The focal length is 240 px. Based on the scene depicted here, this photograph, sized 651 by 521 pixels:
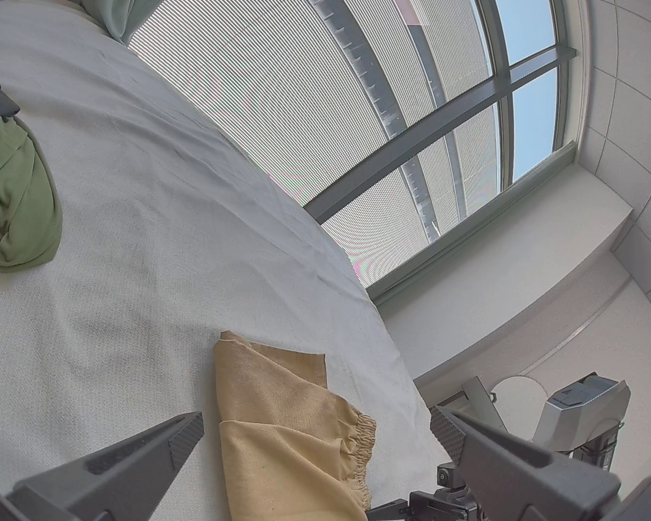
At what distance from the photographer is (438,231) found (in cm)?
204.5

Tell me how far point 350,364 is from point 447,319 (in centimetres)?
170.3

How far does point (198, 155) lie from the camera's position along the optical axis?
512mm

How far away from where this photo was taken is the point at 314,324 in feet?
1.579

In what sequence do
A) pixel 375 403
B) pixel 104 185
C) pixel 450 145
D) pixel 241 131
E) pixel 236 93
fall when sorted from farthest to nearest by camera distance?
pixel 450 145
pixel 241 131
pixel 236 93
pixel 375 403
pixel 104 185

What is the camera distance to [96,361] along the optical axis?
11.8cm

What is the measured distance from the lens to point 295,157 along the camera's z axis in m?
1.286

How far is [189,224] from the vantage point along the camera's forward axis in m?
0.322

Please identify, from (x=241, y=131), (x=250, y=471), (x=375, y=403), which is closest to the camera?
(x=250, y=471)

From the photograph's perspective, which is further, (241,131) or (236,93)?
(241,131)

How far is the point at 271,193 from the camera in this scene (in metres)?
0.935

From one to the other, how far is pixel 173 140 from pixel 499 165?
7.728ft

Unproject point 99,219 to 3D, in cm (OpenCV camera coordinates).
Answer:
(-22.3, -4.9, 18.7)

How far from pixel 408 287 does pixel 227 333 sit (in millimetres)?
2100

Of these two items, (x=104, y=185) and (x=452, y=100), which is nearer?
(x=104, y=185)

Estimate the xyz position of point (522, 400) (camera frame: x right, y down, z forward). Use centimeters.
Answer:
(198.9, 130.1, 176.9)

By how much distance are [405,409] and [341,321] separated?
0.343 meters

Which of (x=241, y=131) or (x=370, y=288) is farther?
(x=370, y=288)

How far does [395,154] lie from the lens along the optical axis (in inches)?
54.85

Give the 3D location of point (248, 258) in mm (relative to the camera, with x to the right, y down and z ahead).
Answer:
(-135, -6, 420)

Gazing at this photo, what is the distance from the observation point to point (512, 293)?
67.40 inches

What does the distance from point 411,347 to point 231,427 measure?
6.684 feet

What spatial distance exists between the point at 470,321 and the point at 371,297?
2.833 ft
